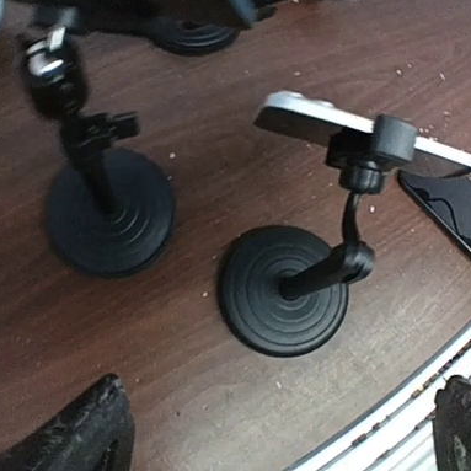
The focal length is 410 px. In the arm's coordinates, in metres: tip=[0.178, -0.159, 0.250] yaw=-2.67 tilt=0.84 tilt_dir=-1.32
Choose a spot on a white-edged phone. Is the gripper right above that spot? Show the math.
White-edged phone: at (294, 114)
Spot straight below the gripper: (213, 363)
Error right in the image ≈ 0.024 m
Error up in the image ≈ 0.133 m
Image right, in the arm's axes = (cos(yaw), sin(yaw)) = (cos(-2.67), sin(-2.67)) = (-0.891, -0.454)
Image up, in the arm's axes = (-sin(yaw), cos(yaw)) = (0.454, -0.891)
Move = error right × image right + error up × image up = 0.024 × (-0.891, -0.454) + 0.133 × (0.454, -0.891) = (0.039, -0.129) m
New position = tip + move = (0.178, -0.159) + (0.039, -0.129) = (0.217, -0.288) m
Length of the move = √(0.039² + (-0.129)²) = 0.135 m
Lined up (within 0.02 m)? 0.135 ≥ 0.02, so no
